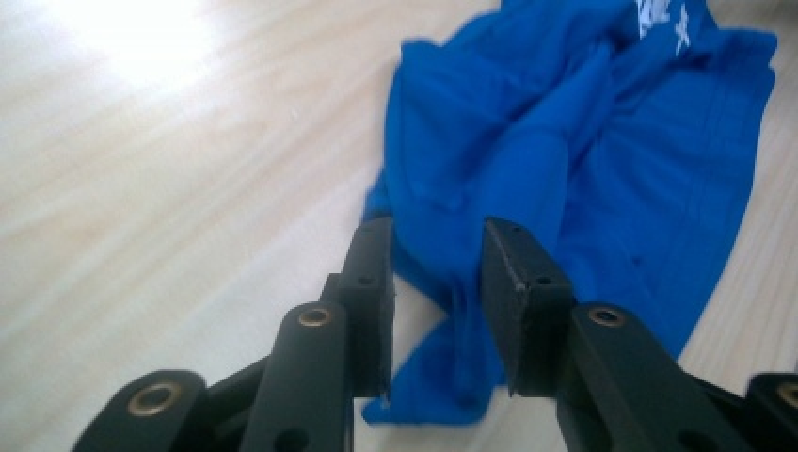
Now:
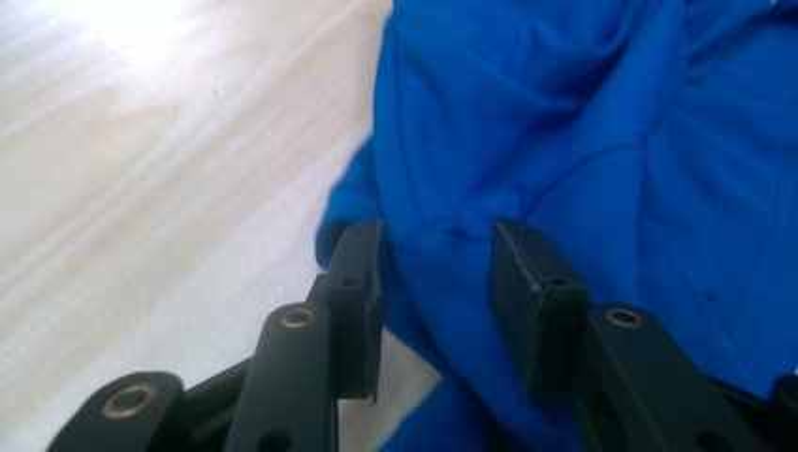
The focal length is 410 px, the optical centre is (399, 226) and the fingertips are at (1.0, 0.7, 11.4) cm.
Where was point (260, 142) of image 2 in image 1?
[325, 150]
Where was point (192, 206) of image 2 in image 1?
[277, 193]
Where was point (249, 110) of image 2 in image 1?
[316, 128]
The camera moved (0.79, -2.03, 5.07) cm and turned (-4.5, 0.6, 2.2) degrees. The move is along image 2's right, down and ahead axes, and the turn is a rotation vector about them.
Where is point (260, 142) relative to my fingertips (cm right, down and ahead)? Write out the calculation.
In image 1: (325, 150)
Lens distortion: small
With the camera's turn undone = (325, 150) rotated by (4.5, -0.6, -2.2) degrees = (316, 119)
Disparity in x = 316 - 260 = 56 px
Pixels from centre = 316 - 399 = -83 px
Depth = (focal length * move right - pixels from centre * move ahead) / disparity = (410 * 0.79 - (-83) * 5.07) / 56 = (323.9 - (-420.81)) / 56 = 744.71 / 56 = 13.3 cm
Right of the camera = (x - centre x) * depth / focal length = (260 - 399) * 13.3 / 410 = -4.5 cm
Down from the camera = (y - centre y) * depth / focal length = (142 - 226) * 13.3 / 410 = -2.7 cm
Offset = (right, down, depth) - fingertips = (-4.5, -2.7, 13.3) - (1.0, 0.7, 11.4) = (-5.5, -3.4, 1.9) cm
Between the fingers? no
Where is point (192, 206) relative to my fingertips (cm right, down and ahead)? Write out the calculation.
In image 1: (277, 193)
Lens distortion: small
With the camera's turn undone = (277, 193) rotated by (4.5, -0.6, -2.2) degrees = (269, 165)
Disparity in x = 269 - 192 = 77 px
Pixels from centre = 269 - 399 = -130 px
Depth = (focal length * move right - pixels from centre * move ahead) / disparity = (410 * 0.79 - (-130) * 5.07) / 77 = (323.9 - (-659.1)) / 77 = 983 / 77 = 12.8 cm
Right of the camera = (x - centre x) * depth / focal length = (192 - 399) * 12.8 / 410 = -6.5 cm
Down from the camera = (y - centre y) * depth / focal length = (206 - 226) * 12.8 / 410 = -0.6 cm
Offset = (right, down, depth) - fingertips = (-6.5, -0.6, 12.8) - (1.0, 0.7, 11.4) = (-7.5, -1.3, 1.4) cm
Between the fingers? no
